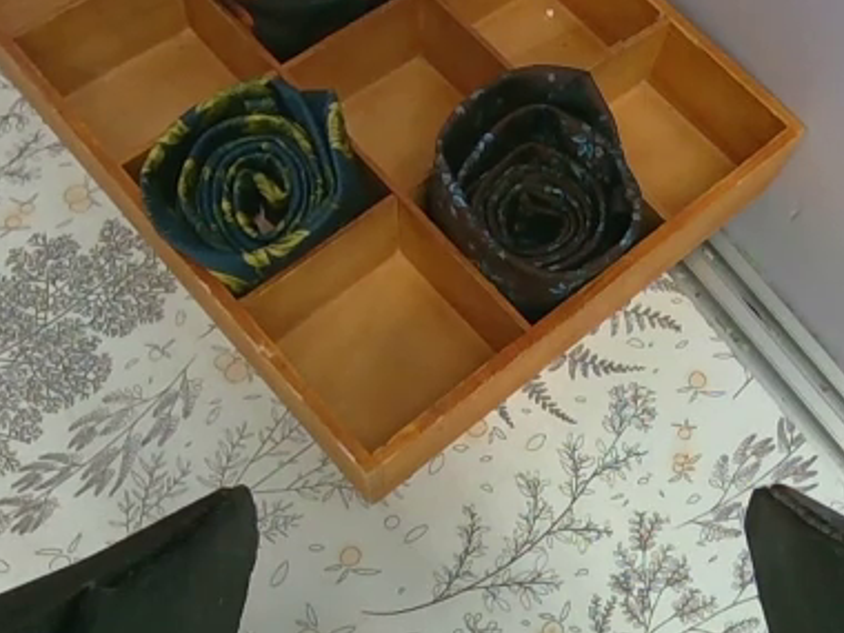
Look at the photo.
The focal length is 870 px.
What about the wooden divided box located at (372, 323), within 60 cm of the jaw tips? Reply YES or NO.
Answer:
YES
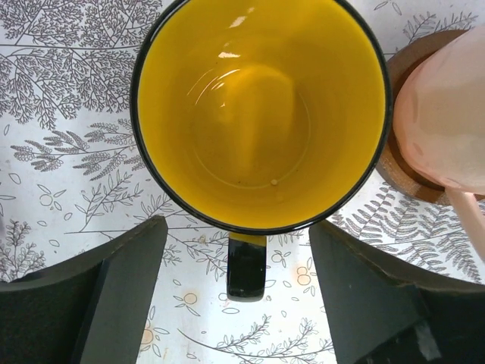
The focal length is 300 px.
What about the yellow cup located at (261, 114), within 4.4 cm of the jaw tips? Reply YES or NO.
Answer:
NO
